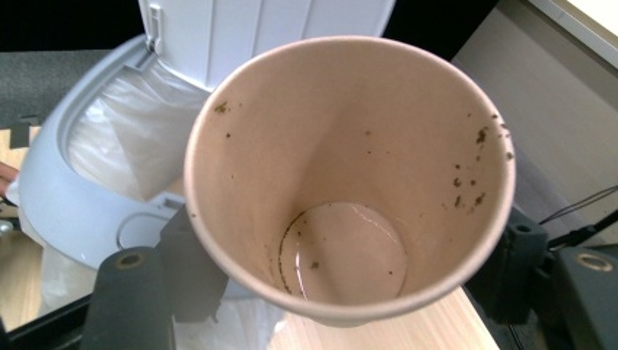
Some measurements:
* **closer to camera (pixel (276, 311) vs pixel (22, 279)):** pixel (276, 311)
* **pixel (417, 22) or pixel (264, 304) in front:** pixel (264, 304)
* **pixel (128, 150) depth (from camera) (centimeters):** 26
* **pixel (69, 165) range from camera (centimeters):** 17
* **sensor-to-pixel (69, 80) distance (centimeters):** 130
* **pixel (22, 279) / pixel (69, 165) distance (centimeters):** 28
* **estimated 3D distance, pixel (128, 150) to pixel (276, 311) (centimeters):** 19
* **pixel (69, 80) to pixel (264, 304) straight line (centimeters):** 156
